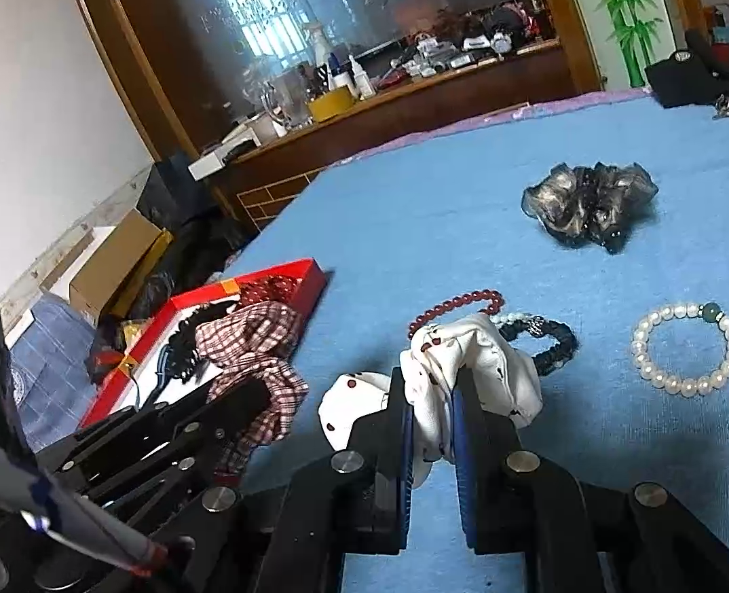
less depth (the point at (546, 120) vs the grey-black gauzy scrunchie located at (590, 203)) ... The grey-black gauzy scrunchie located at (590, 203).
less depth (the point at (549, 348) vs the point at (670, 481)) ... The point at (670, 481).
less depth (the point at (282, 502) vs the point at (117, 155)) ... The point at (282, 502).
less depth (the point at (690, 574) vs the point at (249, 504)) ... The point at (690, 574).
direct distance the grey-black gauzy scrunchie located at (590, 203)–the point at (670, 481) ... 207 millimetres.
